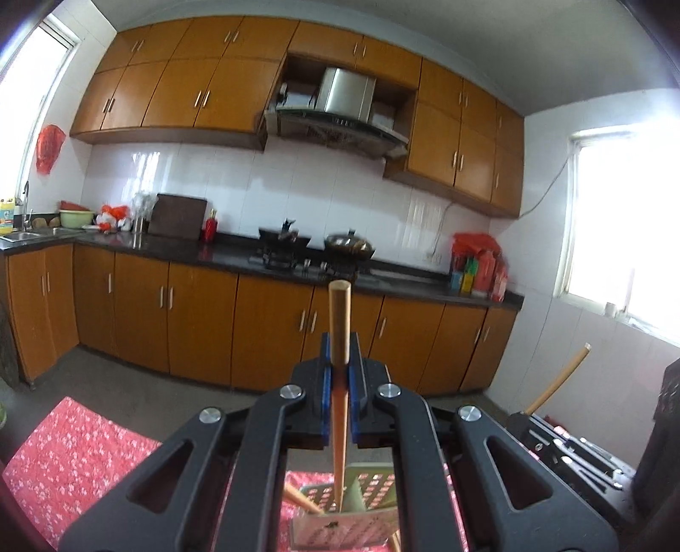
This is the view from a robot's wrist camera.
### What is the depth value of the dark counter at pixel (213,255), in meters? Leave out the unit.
1.3

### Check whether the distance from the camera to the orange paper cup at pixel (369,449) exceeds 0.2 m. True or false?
Not in view.

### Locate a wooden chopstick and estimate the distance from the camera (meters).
(340,314), 0.1 m

